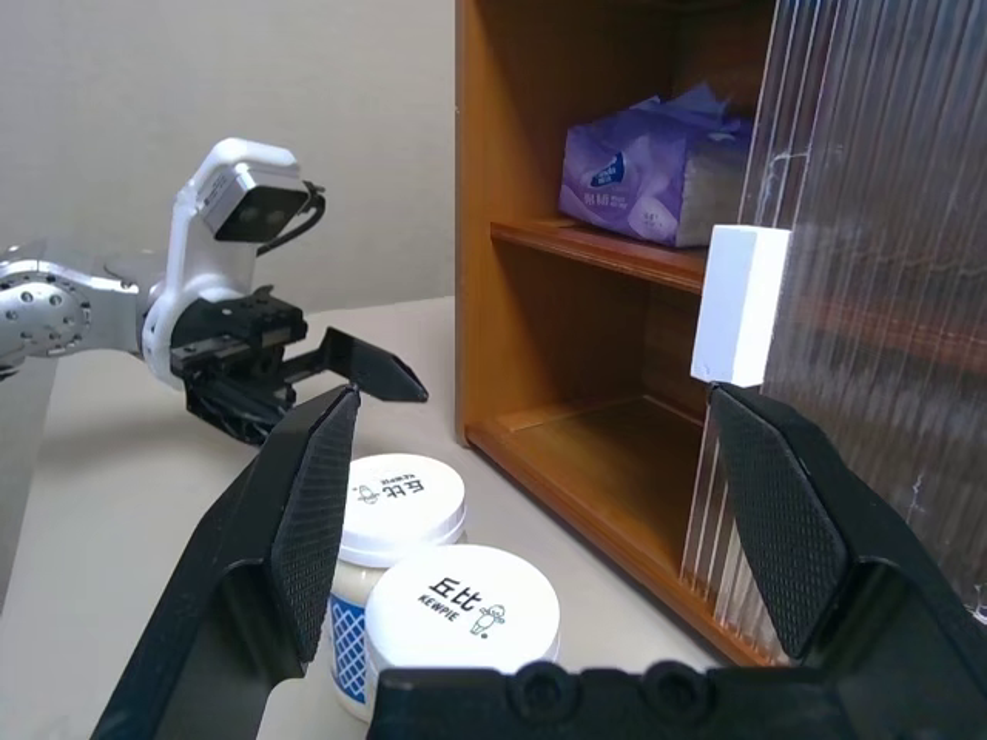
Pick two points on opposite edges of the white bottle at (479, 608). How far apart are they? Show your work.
True span ~ 5.9 cm
Edges: (366, 642), (551, 587)
Apparent span = sqrt((551 - 366)**2 + (642 - 587)**2) = 193 px
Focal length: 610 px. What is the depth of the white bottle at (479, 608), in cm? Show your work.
Distance = focal length * true span / apparent span = 610 * 5.9 / 193 = 18.6 cm
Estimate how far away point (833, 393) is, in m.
0.213
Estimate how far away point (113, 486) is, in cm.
39.2
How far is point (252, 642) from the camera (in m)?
0.071
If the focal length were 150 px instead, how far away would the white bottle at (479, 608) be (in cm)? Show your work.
Distance = focal length * true span / apparent span = 150 * 5.9 / 193 = 4.6 cm
